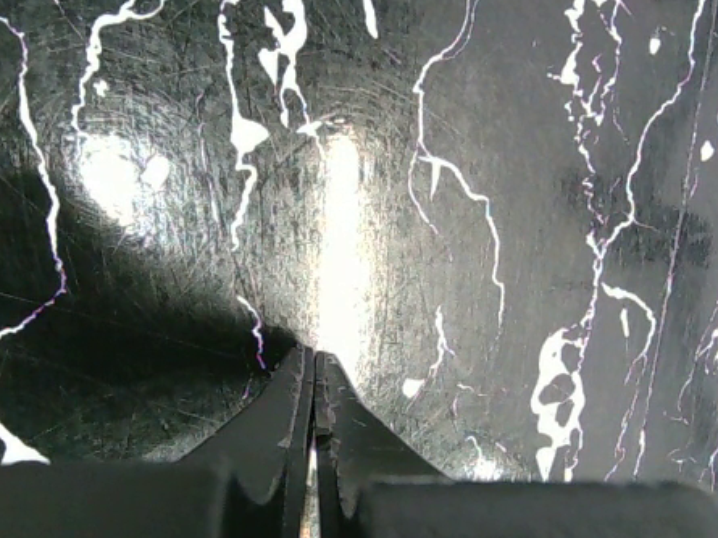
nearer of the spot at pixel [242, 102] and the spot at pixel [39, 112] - the spot at pixel [39, 112]
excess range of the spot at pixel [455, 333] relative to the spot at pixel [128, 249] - 2.1 inches
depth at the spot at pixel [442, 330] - 6.9 inches
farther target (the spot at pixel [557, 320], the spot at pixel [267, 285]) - the spot at pixel [557, 320]
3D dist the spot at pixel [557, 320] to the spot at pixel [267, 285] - 4.0 inches
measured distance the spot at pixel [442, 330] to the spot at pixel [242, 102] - 3.3 inches
